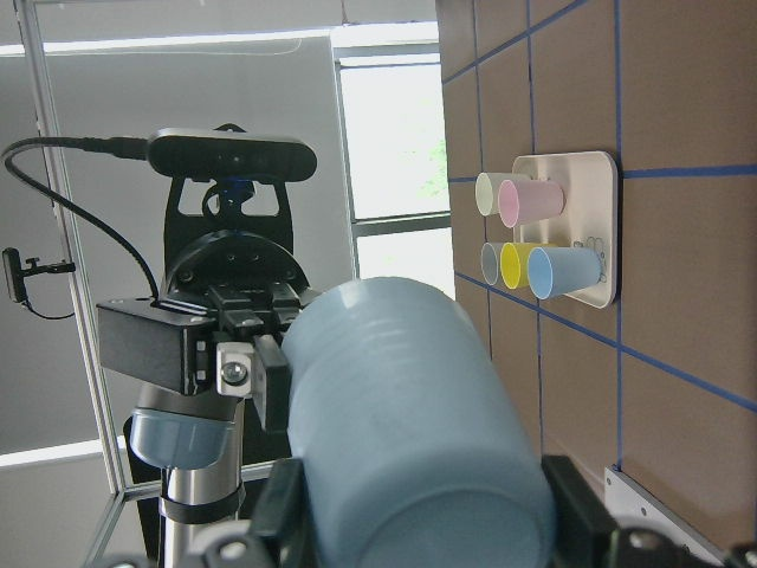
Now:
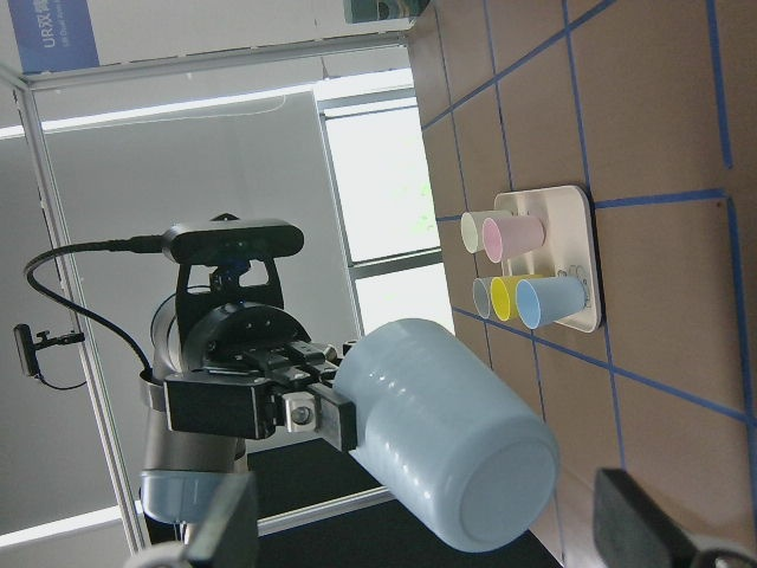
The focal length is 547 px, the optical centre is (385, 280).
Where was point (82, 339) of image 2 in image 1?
[72, 269]
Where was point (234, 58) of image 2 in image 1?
out of view
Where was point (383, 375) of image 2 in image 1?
moved
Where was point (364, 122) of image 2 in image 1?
[380, 74]
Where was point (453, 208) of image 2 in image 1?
[468, 170]
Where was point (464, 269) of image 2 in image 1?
[473, 233]
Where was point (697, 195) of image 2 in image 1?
[741, 170]
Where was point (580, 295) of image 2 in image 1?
[595, 268]
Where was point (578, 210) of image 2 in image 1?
[605, 178]
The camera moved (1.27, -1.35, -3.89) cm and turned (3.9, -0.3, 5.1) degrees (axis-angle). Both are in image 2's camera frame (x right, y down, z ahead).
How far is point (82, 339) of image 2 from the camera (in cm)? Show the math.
Match in image 1: (72, 269)
Lens distortion: small
Without the rotation = (72, 269) rotated by (-3.9, 0.3, -5.1) degrees = (77, 334)
Disparity in x = 77 - 82 = -5 px, too small to triangulate
Depth by eye ≈ 131.8 cm
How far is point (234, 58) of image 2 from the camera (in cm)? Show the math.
Match in image 1: out of view, so can't triangulate
Depth by eye ≈ 141.3 cm
